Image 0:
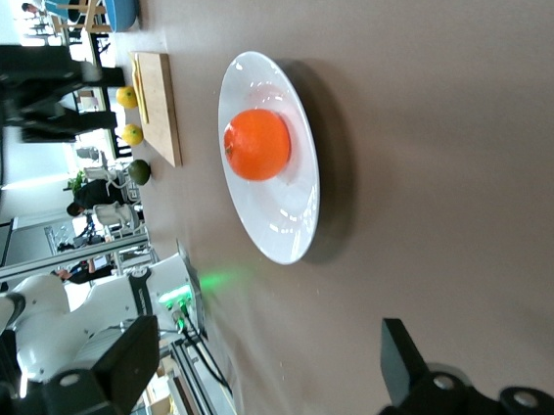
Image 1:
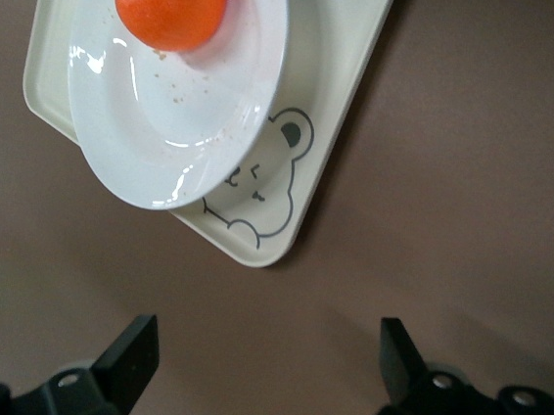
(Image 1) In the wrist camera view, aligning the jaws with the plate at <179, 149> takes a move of 8.0 cm left and 7.5 cm up.
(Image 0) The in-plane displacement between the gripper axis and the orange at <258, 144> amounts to 2.6 cm left and 7.8 cm up.
